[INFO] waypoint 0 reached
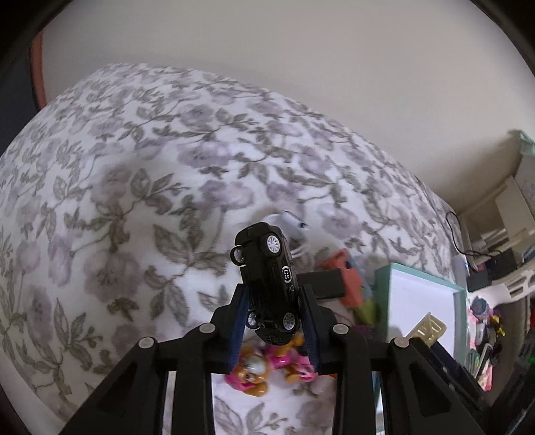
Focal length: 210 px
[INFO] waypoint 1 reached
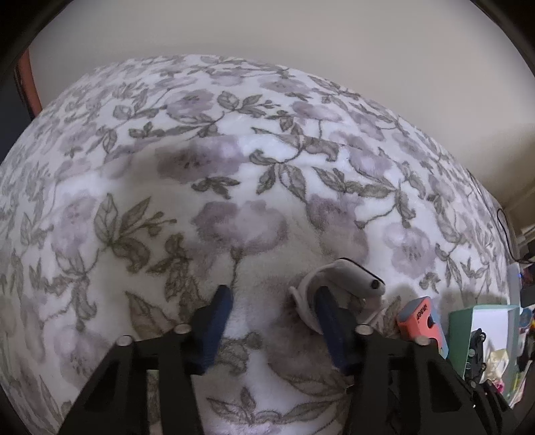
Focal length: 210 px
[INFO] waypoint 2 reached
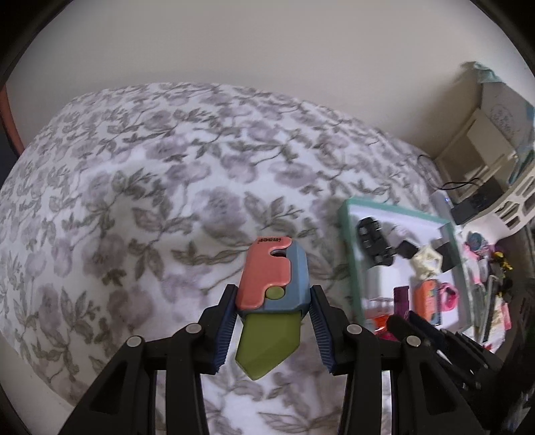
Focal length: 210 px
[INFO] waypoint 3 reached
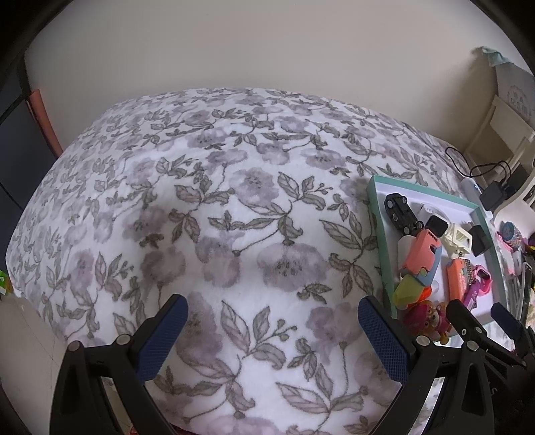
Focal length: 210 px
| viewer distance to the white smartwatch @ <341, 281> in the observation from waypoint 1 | 5 in |
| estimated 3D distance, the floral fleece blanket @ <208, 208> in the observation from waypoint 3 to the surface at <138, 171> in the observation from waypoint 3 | 7 in |
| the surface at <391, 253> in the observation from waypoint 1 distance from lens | 6 in |
